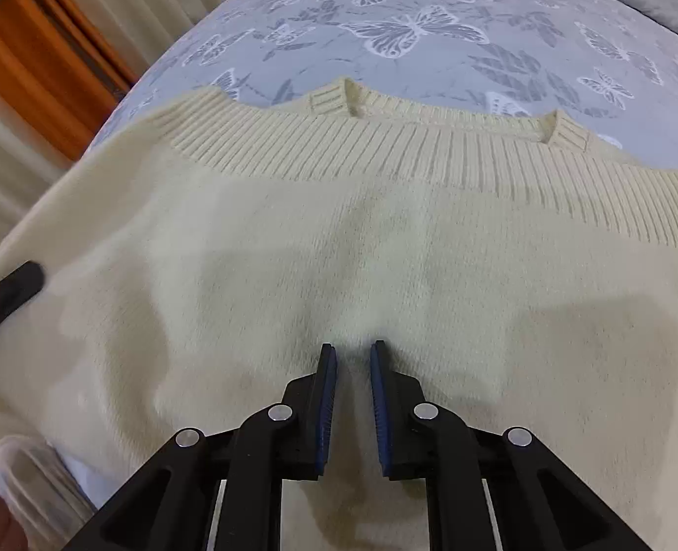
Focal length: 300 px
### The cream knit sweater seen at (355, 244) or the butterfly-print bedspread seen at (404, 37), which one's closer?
The cream knit sweater

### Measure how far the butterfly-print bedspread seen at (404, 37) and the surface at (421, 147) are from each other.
193 millimeters

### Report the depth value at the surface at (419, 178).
148 millimeters

